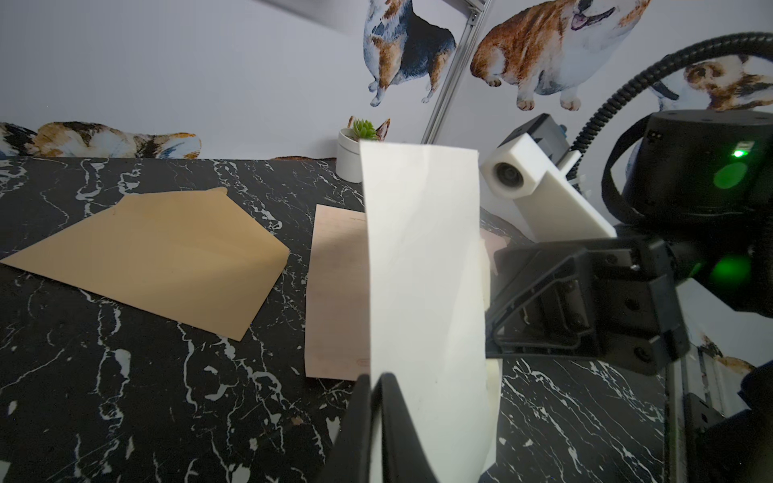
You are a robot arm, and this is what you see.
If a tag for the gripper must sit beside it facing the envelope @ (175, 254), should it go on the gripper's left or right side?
Left

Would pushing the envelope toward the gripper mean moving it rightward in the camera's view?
Yes

